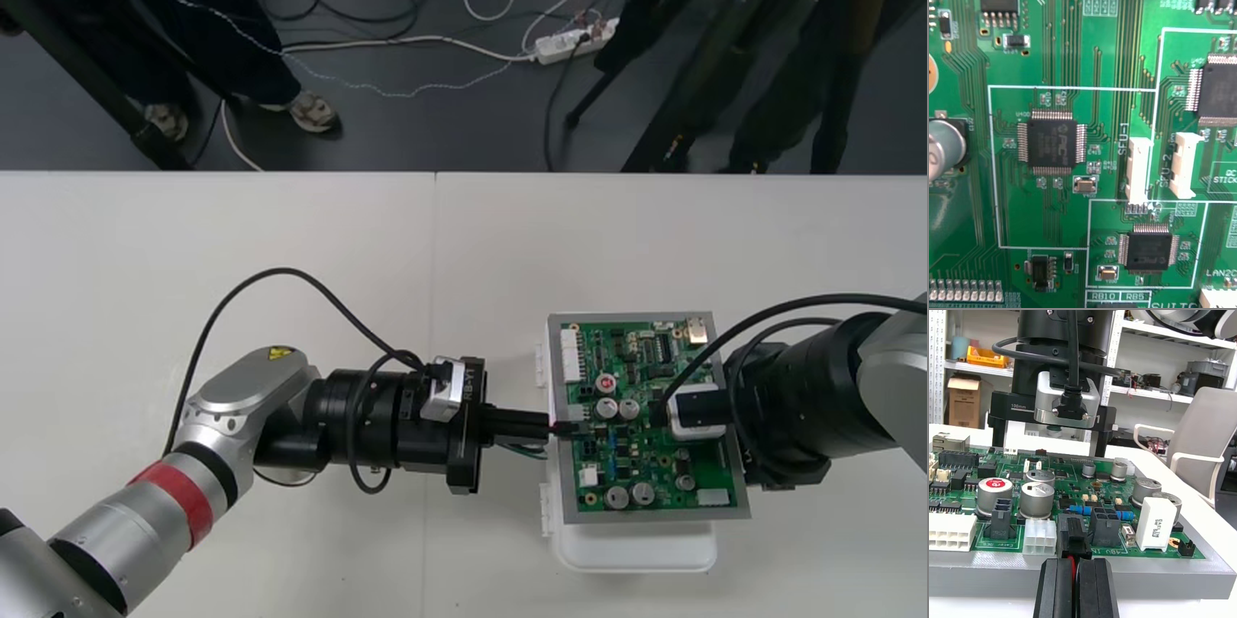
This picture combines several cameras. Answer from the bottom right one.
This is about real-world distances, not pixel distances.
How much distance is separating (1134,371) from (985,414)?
1529 millimetres

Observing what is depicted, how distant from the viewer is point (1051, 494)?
151mm

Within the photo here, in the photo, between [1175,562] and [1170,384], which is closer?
[1175,562]

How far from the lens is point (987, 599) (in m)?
0.12

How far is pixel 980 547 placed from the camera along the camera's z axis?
122 millimetres

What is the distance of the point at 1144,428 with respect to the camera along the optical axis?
61.22 inches

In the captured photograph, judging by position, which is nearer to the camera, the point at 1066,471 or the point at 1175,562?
the point at 1175,562

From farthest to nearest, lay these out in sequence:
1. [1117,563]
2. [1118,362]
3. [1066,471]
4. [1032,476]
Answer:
[1118,362]
[1066,471]
[1032,476]
[1117,563]

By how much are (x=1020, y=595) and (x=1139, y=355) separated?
282.1 centimetres

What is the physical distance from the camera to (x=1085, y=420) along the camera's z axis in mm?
163

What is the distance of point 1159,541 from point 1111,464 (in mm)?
123

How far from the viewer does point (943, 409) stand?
7.343ft

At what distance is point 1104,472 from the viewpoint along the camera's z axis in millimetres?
229

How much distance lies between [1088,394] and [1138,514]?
0.273 ft

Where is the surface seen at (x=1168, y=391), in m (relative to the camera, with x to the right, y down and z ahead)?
(0.830, -0.707, 2.559)

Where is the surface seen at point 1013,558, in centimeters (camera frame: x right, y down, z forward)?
(-3.0, 4.1, 11.9)

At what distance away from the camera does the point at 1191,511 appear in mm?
528

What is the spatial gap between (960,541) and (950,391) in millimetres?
2415

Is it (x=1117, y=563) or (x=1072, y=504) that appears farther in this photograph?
(x=1072, y=504)

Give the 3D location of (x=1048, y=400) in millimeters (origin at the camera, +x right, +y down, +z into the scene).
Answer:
(-21, -39, 164)

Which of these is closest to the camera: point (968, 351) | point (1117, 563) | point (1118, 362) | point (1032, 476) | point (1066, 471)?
point (1117, 563)

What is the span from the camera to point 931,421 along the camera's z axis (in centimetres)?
223.4

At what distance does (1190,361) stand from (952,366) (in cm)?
219.7
